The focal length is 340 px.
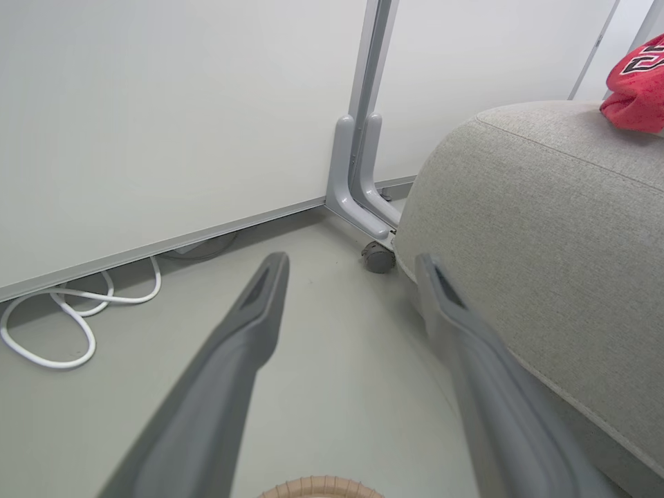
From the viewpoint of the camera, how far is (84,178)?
0.40 metres

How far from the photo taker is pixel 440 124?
0.81 metres

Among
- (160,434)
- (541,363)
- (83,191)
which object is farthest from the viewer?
(83,191)

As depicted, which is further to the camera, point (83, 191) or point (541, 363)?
point (83, 191)

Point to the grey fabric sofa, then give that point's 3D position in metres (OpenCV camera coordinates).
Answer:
(612, 277), at (0.241, 0.025, 0.265)

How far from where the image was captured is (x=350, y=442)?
0.40 m

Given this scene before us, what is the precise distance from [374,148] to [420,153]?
0.640ft

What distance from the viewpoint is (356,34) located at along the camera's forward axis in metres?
0.52

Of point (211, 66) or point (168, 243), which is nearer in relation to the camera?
point (211, 66)

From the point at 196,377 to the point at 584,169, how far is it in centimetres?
34.6

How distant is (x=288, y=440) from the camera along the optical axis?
1.291 feet

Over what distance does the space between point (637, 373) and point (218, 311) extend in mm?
508

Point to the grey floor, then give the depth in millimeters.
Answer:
(128, 401), 409 millimeters

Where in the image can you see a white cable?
[73,312]

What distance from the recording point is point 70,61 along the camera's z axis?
0.34 meters

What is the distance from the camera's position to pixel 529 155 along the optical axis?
31.3cm

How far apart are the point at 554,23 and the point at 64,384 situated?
4.317 feet

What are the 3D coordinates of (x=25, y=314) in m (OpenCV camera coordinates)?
(-0.415, 0.089, 0.480)

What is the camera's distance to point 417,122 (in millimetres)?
750

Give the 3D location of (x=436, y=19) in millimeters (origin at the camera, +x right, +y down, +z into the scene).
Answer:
(198, -435, 603)
